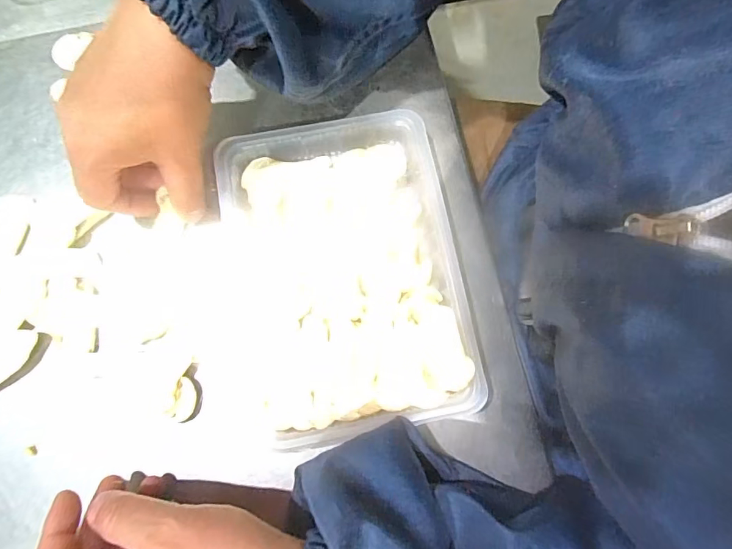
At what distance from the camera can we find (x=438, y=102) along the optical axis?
0.34 metres

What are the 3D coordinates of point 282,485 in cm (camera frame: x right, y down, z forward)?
(-5.4, 13.6, 28.7)

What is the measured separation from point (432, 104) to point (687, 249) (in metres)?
0.24

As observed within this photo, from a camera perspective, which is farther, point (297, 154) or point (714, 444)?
point (297, 154)

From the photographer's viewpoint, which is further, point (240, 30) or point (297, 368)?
point (297, 368)

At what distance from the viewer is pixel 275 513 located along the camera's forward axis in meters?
0.28

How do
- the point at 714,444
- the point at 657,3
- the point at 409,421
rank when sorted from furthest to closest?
the point at 409,421 → the point at 657,3 → the point at 714,444

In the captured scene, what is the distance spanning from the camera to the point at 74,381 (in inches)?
11.62

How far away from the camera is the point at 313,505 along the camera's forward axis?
22.1 centimetres

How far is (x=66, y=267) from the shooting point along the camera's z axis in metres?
0.31

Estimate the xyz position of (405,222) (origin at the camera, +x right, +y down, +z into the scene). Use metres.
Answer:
(0.027, -0.036, 0.311)

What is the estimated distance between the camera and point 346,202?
12.23 inches

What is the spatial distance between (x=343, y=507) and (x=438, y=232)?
0.584 ft

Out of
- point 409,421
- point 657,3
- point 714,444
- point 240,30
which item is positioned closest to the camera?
point 714,444

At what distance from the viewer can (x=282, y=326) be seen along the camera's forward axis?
0.29 m

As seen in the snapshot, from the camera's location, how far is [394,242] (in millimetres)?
308

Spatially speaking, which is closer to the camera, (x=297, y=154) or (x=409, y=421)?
(x=409, y=421)

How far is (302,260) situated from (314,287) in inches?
0.84

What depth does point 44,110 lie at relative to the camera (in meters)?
0.34

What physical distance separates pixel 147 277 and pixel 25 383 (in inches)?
4.02

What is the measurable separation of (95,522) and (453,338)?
222mm

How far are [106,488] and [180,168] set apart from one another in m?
0.19

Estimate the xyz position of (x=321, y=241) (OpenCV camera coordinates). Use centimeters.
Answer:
(-3.1, -2.2, 30.6)
